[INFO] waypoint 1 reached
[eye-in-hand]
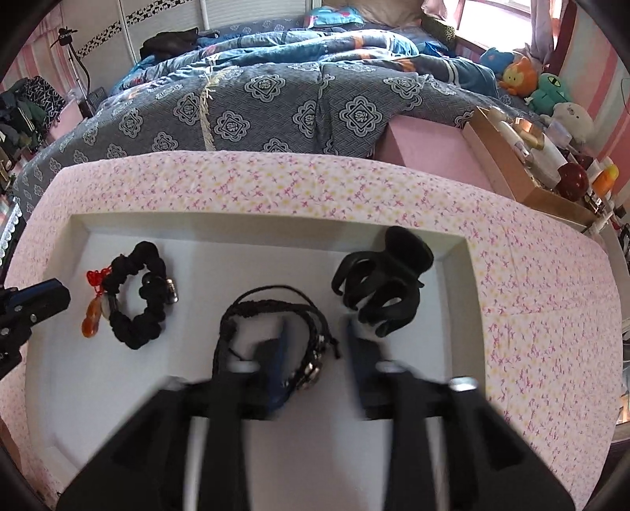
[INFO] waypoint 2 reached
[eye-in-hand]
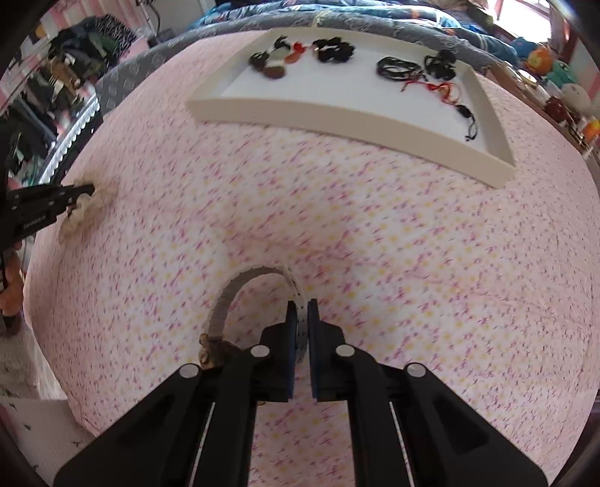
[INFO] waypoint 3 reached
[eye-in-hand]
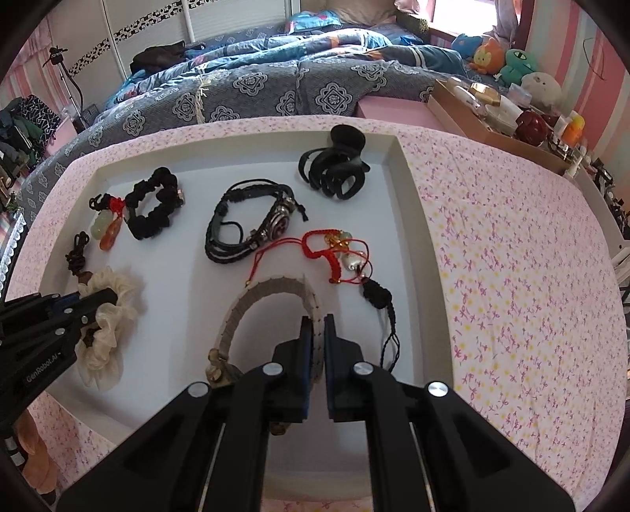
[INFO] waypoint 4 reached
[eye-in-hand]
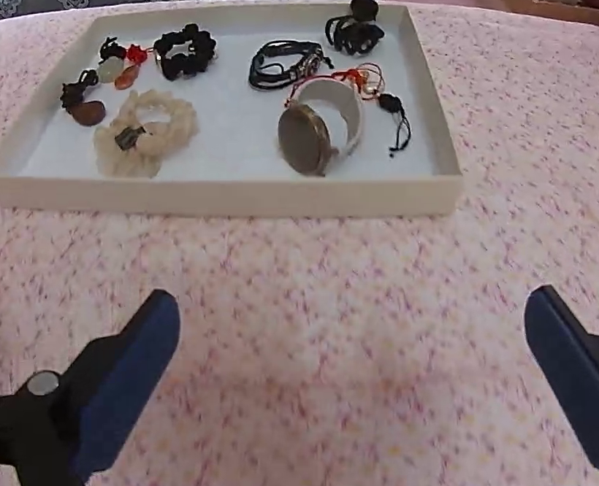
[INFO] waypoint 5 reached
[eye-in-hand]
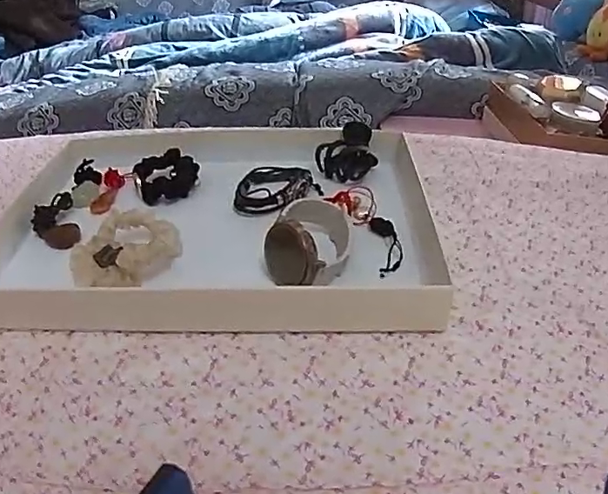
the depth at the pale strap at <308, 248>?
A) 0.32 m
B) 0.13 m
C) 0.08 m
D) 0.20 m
A)
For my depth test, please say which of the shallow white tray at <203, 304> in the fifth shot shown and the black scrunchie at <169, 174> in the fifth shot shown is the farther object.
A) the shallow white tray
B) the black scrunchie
B)
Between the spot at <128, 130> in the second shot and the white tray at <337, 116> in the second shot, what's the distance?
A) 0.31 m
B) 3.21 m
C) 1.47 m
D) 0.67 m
A)
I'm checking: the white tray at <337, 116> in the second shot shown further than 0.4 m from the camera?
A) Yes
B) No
B)
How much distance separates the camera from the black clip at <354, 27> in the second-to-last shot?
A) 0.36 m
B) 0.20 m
A)
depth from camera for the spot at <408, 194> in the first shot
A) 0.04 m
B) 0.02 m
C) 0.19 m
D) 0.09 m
C)
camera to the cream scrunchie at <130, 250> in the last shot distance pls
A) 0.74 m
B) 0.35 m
B)
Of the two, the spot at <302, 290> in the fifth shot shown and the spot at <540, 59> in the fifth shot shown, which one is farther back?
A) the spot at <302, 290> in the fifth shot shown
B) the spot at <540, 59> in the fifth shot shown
B)
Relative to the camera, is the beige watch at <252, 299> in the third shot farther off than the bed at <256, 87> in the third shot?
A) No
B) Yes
A)
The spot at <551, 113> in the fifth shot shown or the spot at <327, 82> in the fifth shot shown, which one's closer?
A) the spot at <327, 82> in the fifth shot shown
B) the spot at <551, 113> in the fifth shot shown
B)
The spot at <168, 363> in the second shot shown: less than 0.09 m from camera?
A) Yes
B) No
B)
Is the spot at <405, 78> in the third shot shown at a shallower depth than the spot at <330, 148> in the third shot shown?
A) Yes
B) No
B)
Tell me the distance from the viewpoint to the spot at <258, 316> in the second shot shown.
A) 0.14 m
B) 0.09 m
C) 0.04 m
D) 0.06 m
A)
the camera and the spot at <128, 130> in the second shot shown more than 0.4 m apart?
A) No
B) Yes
A)
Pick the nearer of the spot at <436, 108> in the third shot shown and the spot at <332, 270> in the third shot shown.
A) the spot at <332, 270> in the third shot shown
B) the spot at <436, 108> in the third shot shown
A)
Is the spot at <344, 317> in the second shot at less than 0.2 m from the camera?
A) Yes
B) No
A)
